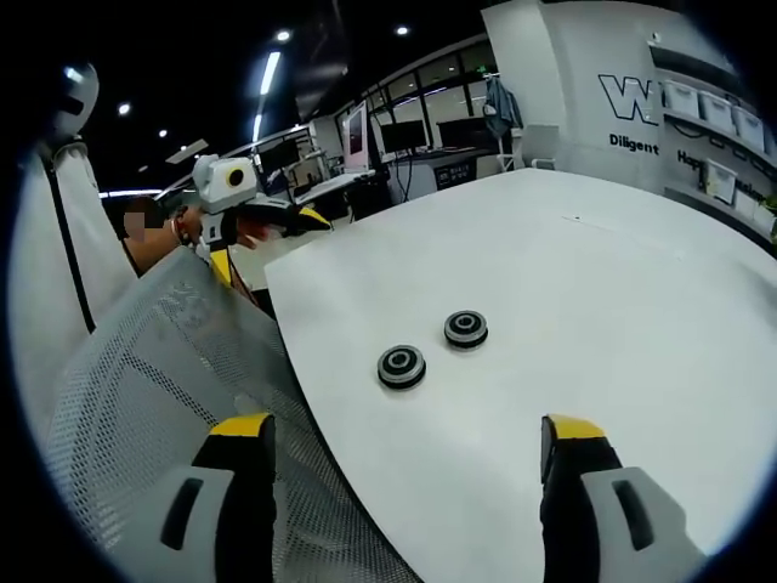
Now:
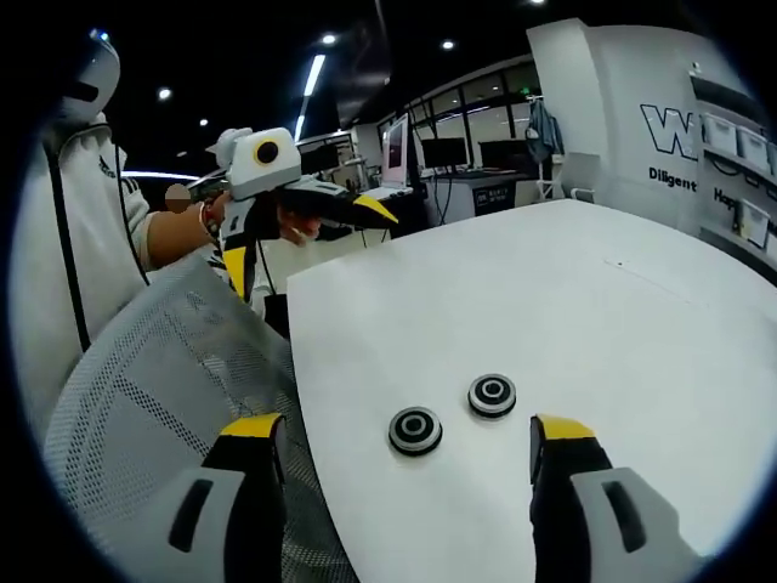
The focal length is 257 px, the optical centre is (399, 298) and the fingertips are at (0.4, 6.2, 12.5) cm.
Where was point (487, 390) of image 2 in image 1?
[460, 323]
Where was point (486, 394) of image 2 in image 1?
[459, 326]
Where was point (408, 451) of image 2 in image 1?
[395, 383]
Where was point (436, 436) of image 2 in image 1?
[420, 368]
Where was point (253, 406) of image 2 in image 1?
[248, 388]
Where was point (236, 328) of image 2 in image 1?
[225, 311]
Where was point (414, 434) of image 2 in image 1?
[400, 367]
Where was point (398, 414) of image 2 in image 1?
[385, 353]
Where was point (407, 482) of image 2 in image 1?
[399, 413]
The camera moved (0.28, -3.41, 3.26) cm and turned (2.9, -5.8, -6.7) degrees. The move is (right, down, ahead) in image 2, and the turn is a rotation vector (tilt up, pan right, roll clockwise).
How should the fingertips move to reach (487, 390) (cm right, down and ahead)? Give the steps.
Match in image 1: (460, 323)
Lens distortion: too large to triangulate
Depth ≈ 20.3 cm
Right of the camera ≈ 7.6 cm
Down from the camera ≈ 8.0 cm
Offset = (right, down, depth) - fingertips = (7.6, 8.0, 20.3) - (0.4, 6.2, 12.5) = (7.2, 1.8, 7.8) cm
Is that point where the fingertips would close? no
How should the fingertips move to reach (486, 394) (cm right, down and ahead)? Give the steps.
Match in image 1: (459, 326)
Lens distortion: too large to triangulate
Depth ≈ 19.8 cm
Right of the camera ≈ 7.3 cm
Down from the camera ≈ 8.1 cm
Offset = (right, down, depth) - fingertips = (7.3, 8.1, 19.8) - (0.4, 6.2, 12.5) = (6.9, 1.9, 7.3) cm
Is that point where the fingertips would close? no
